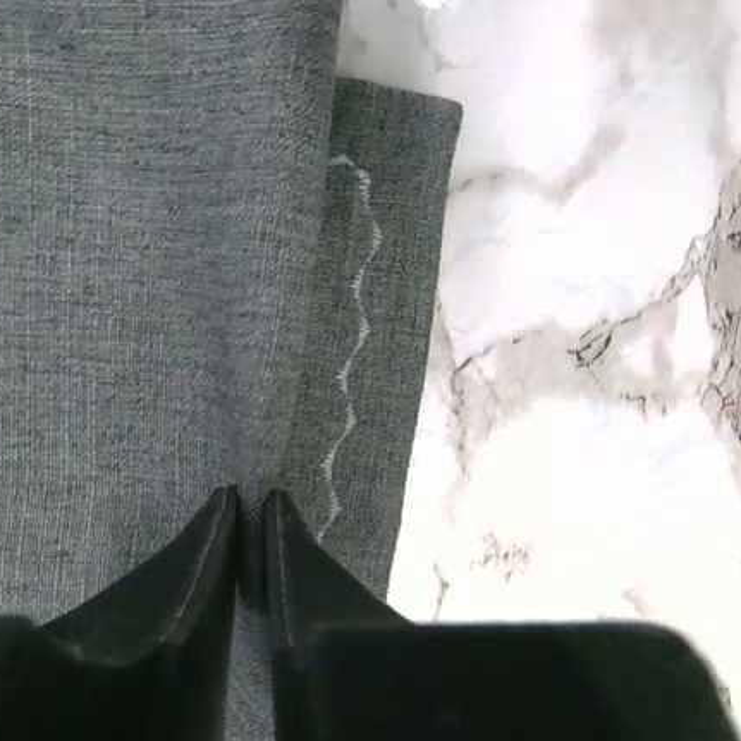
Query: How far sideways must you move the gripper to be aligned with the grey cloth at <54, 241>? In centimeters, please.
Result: 4.5 left
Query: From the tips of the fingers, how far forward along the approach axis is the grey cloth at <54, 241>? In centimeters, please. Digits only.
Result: 4.6
